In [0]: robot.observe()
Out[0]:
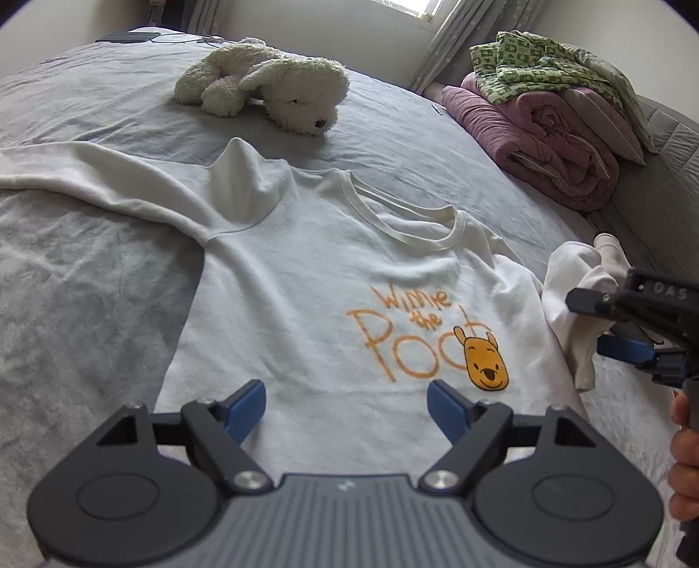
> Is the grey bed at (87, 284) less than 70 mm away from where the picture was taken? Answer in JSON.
{"result": false}
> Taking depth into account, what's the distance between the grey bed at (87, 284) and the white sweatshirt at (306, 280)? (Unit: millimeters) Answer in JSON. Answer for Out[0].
{"result_mm": 153}
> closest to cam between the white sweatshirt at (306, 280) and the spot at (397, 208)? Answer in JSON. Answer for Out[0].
{"result": "white sweatshirt at (306, 280)"}
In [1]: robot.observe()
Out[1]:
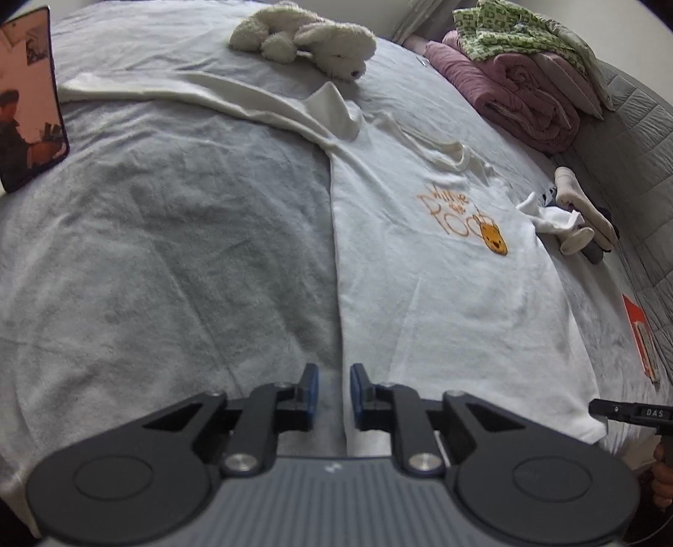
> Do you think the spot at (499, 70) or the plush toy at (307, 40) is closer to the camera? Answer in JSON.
{"result": "plush toy at (307, 40)"}
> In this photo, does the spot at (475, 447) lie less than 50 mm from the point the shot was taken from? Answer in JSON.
{"result": false}
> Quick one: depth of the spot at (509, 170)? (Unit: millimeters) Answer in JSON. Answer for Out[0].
{"result_mm": 788}
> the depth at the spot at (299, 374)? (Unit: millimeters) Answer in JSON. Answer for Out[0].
{"result_mm": 179}
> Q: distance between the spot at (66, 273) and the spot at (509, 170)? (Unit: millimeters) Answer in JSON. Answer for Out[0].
{"result_mm": 980}
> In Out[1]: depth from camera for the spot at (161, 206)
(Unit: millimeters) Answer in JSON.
{"result_mm": 198}
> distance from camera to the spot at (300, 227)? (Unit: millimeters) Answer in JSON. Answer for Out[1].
{"result_mm": 237}
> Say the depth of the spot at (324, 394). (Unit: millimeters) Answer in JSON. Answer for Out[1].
{"result_mm": 177}
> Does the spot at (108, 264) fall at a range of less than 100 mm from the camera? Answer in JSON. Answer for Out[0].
{"result": false}
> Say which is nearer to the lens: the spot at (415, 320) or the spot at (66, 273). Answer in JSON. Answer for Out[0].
{"result": "spot at (66, 273)"}
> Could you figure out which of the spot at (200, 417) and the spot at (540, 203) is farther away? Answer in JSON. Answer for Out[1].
{"result": "spot at (540, 203)"}
